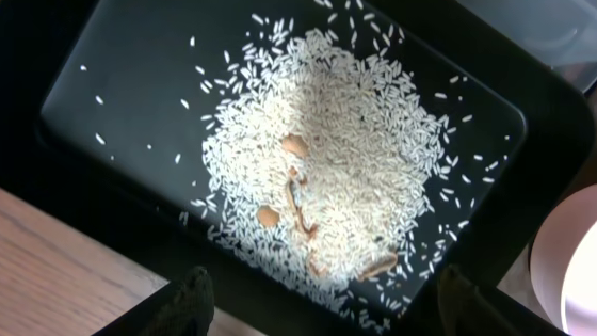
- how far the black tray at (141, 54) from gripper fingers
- ~168 mm.
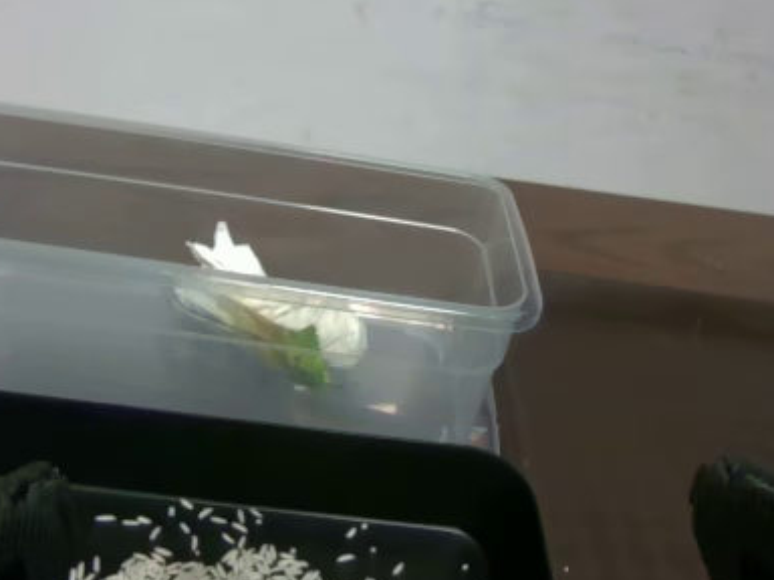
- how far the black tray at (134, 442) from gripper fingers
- ~200 mm.
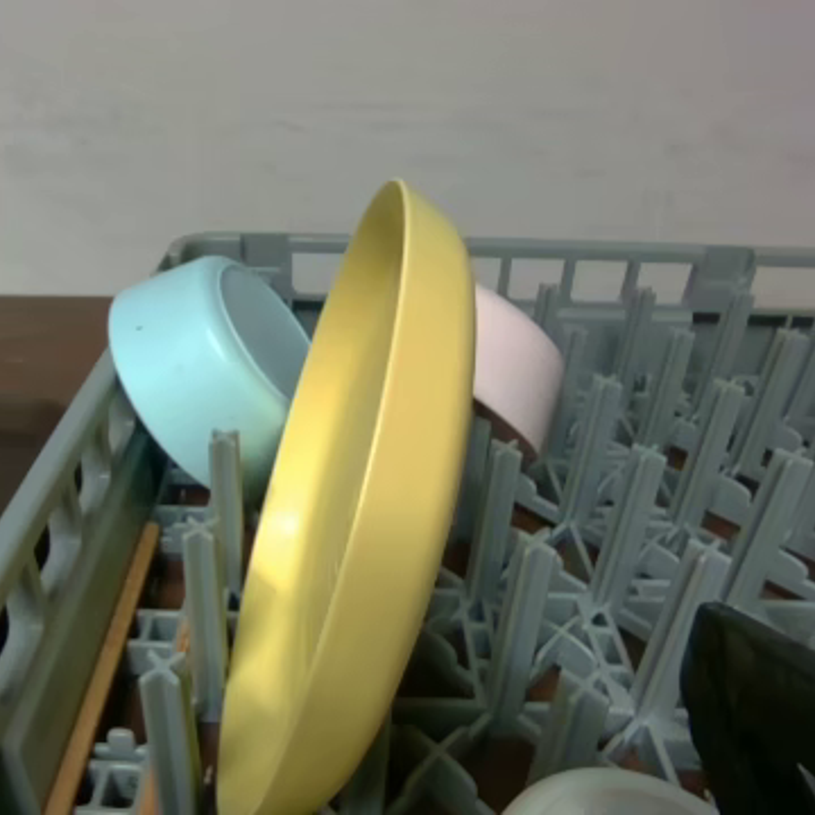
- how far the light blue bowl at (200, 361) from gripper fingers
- ~216 mm.
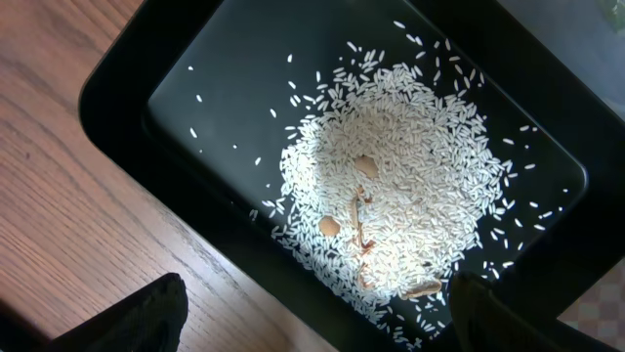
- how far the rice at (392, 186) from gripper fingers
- ~118 mm.
